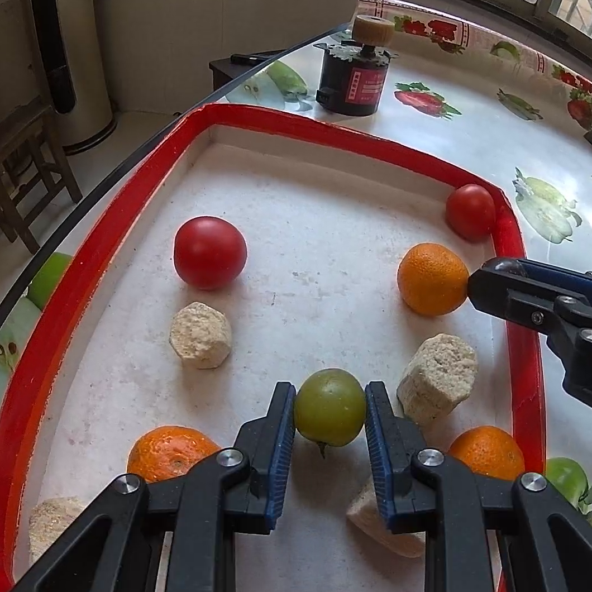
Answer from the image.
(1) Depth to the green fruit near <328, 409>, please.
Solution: 10.9 cm
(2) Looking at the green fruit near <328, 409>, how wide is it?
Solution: 2.5 cm
